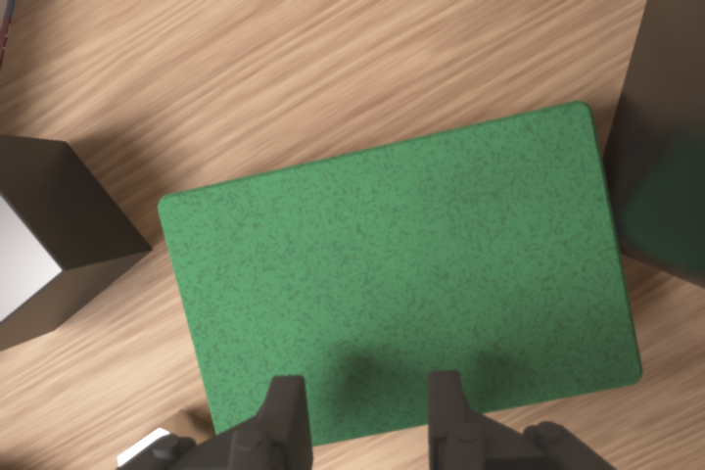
Please report the distance between the fingertips and the sponge at x=409, y=275.
(a) 3.4 cm (b) 1.7 cm
a
What lateral correction lines the TCP up with the cube at x=55, y=238?
(a) 7.2 cm left (b) 7.2 cm right
a
How far to the side of the end effector does pixel x=381, y=261 lie?
0.3 cm right
Operator check: pixel x=23, y=335 left or right of TCP?
(a) right (b) left
b
Would the cube at x=55, y=238 remain out ahead of the end effector after it moves 4 cm forward?
(a) Yes (b) No
b
What horizontal-and-vertical displacement aligns the gripper with pixel x=251, y=240?
(a) 2.9 cm left and 3.3 cm down (b) 2.9 cm right and 3.3 cm up (c) 2.9 cm left and 3.3 cm up (d) 2.9 cm right and 3.3 cm down
c
How far ahead of the fingertips, along the approach axis, is pixel x=251, y=240?
(a) 2.4 cm (b) 4.7 cm (c) 9.2 cm
a
